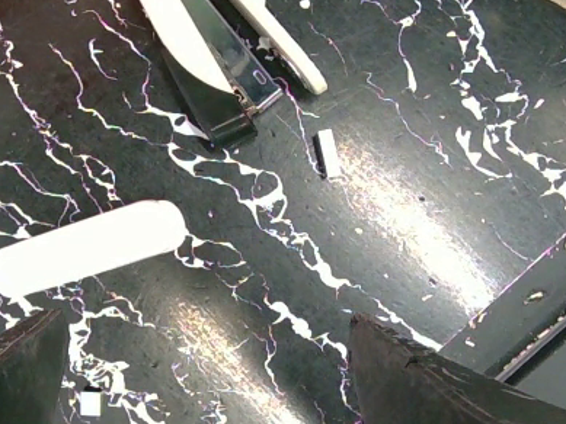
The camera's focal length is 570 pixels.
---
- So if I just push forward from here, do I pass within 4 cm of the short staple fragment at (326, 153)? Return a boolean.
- False
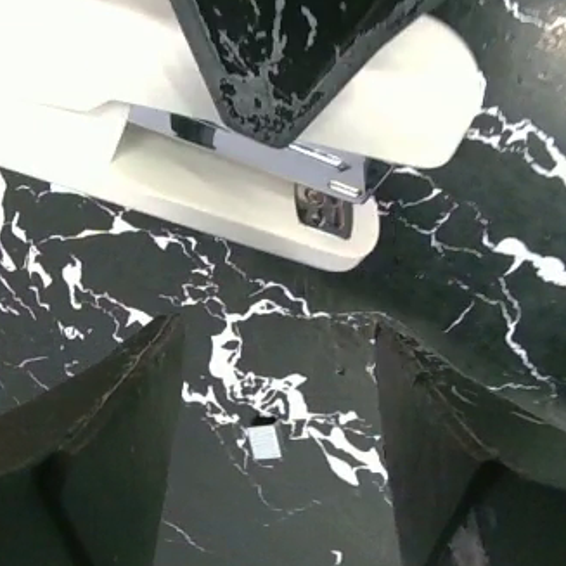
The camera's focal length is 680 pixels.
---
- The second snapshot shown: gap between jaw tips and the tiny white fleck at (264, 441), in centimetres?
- 14.8 cm
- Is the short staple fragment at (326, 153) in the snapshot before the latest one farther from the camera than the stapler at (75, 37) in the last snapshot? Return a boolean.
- True
